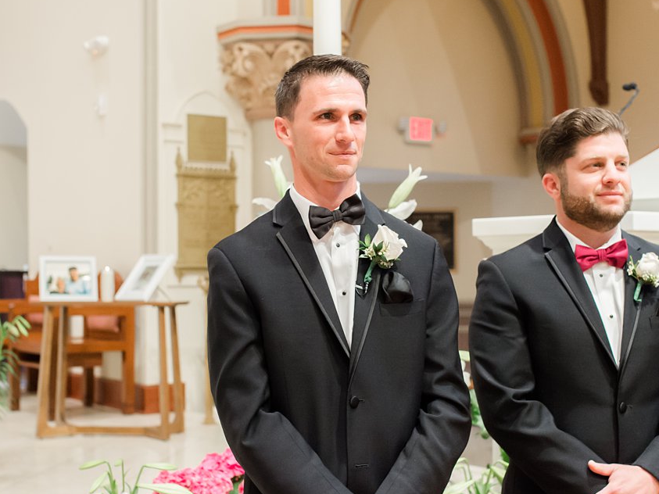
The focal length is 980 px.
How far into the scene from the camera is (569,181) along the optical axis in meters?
2.00

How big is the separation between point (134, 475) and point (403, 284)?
356 cm

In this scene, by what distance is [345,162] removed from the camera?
171 centimetres

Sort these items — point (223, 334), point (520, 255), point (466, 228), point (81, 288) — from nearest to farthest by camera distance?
point (223, 334), point (520, 255), point (81, 288), point (466, 228)

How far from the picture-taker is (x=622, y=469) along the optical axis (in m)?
1.87

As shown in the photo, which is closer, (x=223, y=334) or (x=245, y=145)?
(x=223, y=334)

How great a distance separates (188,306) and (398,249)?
5.44 meters

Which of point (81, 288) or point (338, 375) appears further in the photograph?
point (81, 288)

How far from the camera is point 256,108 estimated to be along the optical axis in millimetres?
7157

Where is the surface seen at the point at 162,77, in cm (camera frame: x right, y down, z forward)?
(-118, -119, 700)

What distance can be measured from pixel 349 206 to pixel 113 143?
5.80 metres

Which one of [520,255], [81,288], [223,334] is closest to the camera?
[223,334]

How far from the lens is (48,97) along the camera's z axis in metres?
8.05

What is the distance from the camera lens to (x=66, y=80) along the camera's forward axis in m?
7.83

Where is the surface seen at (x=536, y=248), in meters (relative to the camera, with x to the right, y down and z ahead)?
(0.44, 0.00, 2.05)

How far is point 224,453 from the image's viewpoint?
2.74 meters

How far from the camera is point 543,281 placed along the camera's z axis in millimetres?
1999

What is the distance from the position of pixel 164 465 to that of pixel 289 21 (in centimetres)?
500

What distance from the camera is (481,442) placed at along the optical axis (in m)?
7.09

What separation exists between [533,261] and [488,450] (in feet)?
16.0

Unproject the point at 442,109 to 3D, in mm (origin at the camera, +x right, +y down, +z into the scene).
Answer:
(1139, -1391, 9937)

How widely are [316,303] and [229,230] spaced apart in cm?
554

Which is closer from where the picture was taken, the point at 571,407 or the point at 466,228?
the point at 571,407
